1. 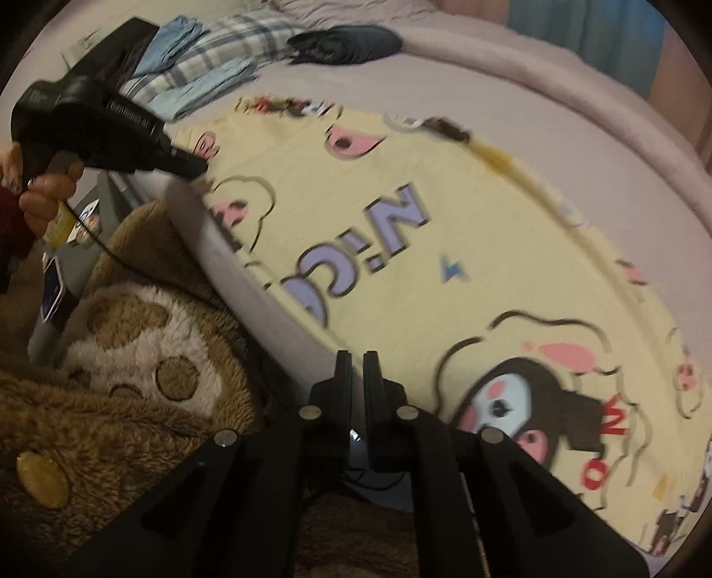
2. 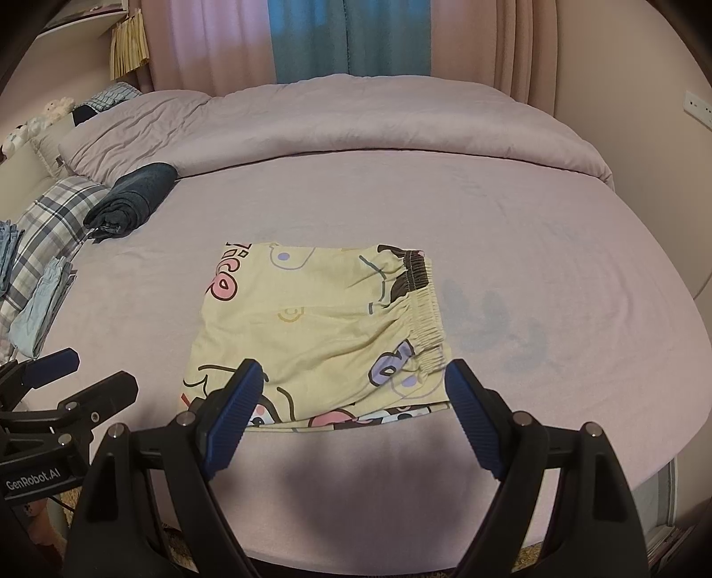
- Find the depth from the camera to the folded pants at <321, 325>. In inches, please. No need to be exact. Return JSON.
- {"result_in": 10}
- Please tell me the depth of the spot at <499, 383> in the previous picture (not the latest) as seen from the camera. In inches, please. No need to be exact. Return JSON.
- {"result_in": 4}
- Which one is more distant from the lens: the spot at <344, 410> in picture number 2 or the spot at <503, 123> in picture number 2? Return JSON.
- {"result": "spot at <503, 123> in picture number 2"}
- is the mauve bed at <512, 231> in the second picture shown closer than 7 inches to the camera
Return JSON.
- {"result": false}
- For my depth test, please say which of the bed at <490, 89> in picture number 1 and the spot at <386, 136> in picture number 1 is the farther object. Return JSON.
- {"result": "bed at <490, 89> in picture number 1"}
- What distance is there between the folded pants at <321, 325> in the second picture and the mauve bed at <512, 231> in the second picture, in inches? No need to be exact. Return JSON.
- {"result_in": 12}
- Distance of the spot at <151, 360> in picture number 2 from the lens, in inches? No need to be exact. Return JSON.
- {"result_in": 10}
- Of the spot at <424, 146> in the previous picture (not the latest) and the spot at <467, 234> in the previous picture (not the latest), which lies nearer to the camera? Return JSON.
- {"result": "spot at <467, 234> in the previous picture (not the latest)"}
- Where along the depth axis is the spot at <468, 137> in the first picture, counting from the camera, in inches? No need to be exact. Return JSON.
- {"result_in": 8}
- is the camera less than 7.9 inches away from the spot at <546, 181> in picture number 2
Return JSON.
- {"result": false}
